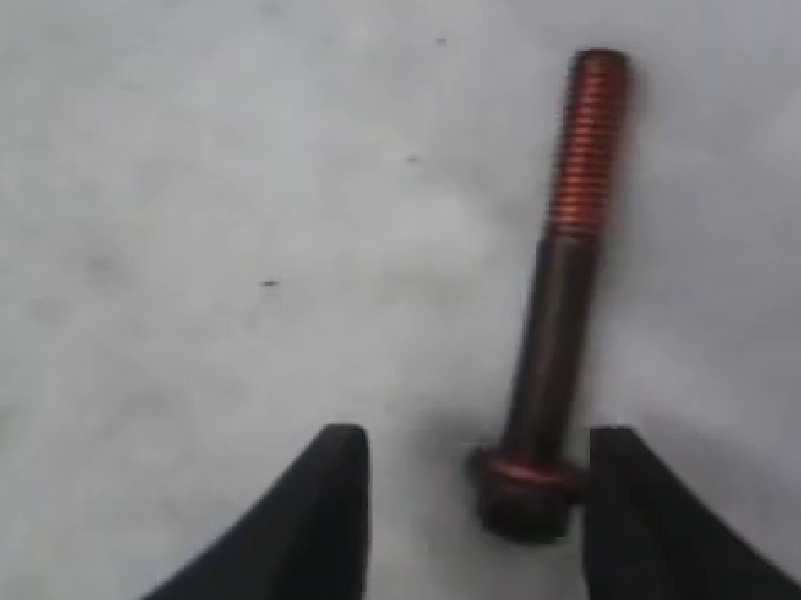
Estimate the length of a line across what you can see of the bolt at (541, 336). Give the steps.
Physical span ≈ 7.6 cm
Edge pixels: (518, 539), (575, 56)
Span in pixels = √((575 - 518)² + (539 - 56)²) = 486 px
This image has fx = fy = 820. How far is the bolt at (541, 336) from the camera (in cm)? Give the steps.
Distance = focal length × physical span / span in pixels = 820 × 7.6 / 486 = 12.8 cm
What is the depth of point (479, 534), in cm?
13.8
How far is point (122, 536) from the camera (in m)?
0.143
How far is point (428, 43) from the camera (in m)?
0.132
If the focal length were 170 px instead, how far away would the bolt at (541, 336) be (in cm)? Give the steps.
Distance = focal length × physical span / span in pixels = 170 × 7.6 / 486 = 2.7 cm
